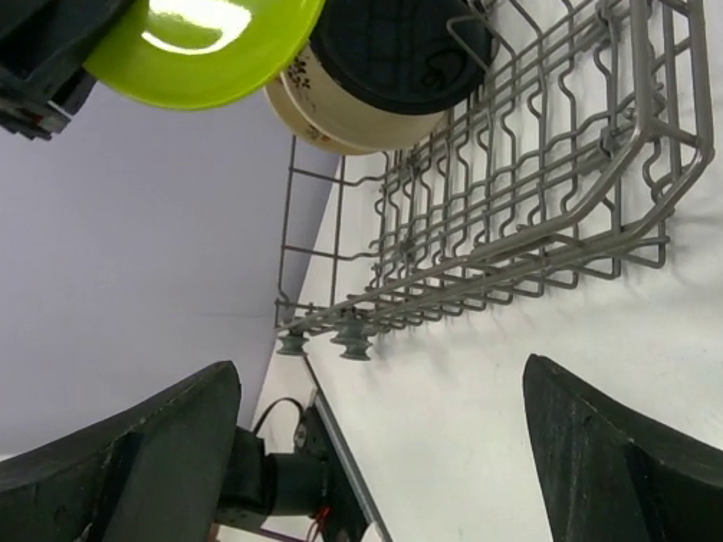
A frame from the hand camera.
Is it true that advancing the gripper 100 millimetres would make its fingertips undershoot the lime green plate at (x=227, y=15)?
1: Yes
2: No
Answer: 1
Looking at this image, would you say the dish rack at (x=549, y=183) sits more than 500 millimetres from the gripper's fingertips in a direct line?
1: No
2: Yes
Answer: 1
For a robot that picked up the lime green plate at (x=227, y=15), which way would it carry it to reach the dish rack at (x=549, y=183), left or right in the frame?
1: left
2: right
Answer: 2
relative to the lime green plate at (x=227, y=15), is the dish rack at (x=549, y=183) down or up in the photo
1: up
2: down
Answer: 2
